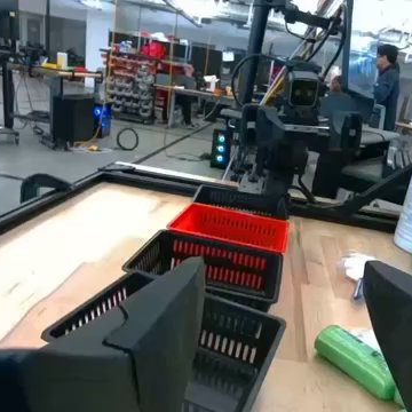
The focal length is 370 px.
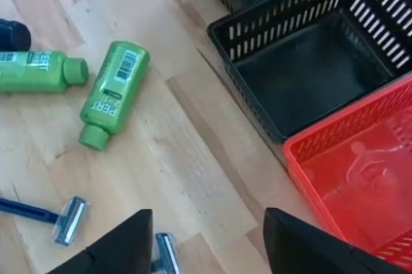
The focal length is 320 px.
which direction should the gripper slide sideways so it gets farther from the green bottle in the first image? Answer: left
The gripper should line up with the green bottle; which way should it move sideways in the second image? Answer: left
